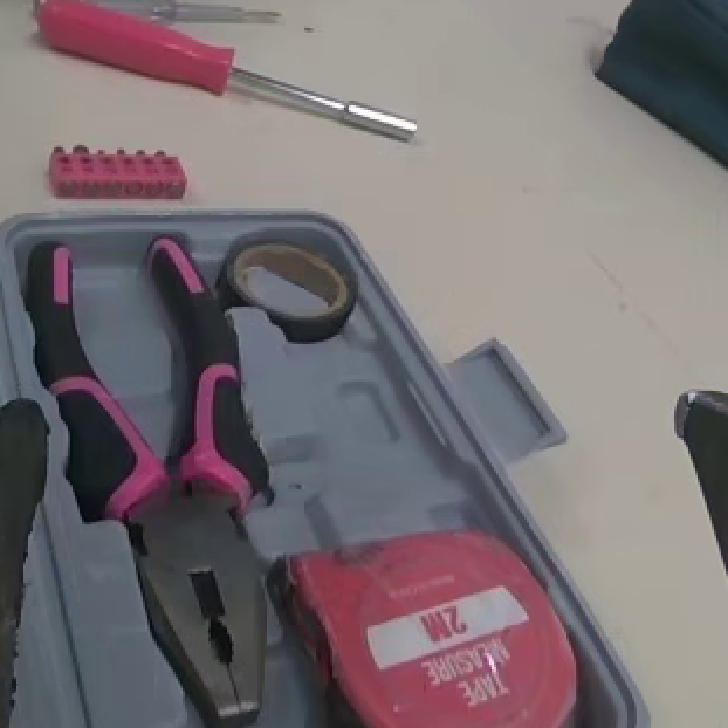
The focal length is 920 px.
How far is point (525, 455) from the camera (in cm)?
25.3
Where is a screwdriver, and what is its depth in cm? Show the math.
Position in the image: (87, 31)
Endpoints: (39, 17), (415, 122)
Span in pixels = sqrt((415 - 39)^2 + (122 - 17)^2) = 390 px
Real span: about 16.9 cm
Distance from the camera = focal length * real span / span in pixels = 920 * 16.9 / 390 = 39.9 cm
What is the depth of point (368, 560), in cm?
20.7
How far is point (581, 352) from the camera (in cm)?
32.5
